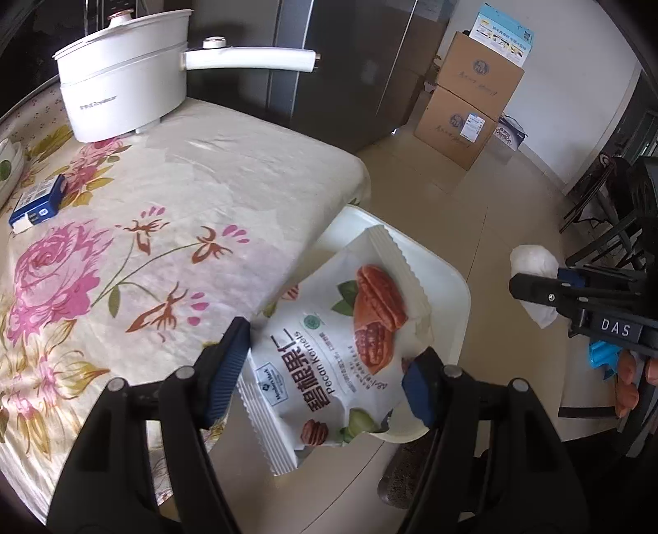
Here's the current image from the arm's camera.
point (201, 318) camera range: 6.1 inches.
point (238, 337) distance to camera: 4.0 inches.
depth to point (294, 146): 11.3 inches.
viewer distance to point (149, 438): 4.0 inches.
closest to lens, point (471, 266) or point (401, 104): Point (471, 266).
